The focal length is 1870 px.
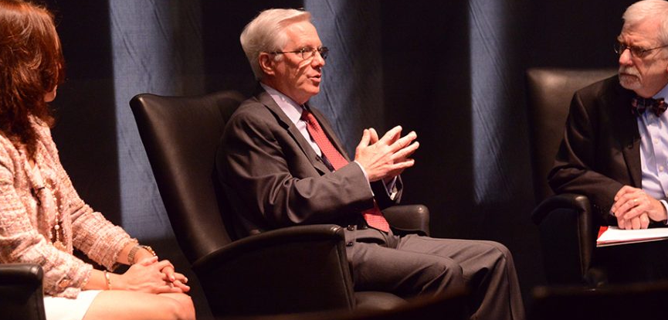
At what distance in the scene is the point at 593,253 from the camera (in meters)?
6.43

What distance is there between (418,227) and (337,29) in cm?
219

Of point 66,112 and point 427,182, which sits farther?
point 427,182

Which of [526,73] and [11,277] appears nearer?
[11,277]

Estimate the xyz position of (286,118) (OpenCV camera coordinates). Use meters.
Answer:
(-0.16, -0.14, 6.22)

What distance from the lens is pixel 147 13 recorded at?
759cm

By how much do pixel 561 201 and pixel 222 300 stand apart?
145cm

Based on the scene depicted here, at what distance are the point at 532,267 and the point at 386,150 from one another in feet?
11.0

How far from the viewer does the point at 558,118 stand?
280 inches

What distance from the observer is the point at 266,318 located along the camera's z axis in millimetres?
2143

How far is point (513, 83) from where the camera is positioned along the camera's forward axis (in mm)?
9331

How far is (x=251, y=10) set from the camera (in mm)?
8029

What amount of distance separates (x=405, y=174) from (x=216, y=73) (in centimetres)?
146

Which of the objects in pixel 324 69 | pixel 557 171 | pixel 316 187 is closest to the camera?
pixel 316 187

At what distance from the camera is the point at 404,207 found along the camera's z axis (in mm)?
6634

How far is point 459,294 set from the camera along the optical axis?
2.43 m

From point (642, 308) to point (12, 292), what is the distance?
2073 mm

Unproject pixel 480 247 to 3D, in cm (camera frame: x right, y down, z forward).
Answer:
(49, 29, 621)

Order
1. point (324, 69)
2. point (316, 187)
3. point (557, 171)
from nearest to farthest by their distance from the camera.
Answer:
point (316, 187) → point (557, 171) → point (324, 69)

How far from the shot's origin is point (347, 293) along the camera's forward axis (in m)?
5.23

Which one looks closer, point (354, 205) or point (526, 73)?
point (354, 205)

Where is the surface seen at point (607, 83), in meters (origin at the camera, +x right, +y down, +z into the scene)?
(1.02, -0.29, 6.97)

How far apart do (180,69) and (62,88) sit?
0.63 meters
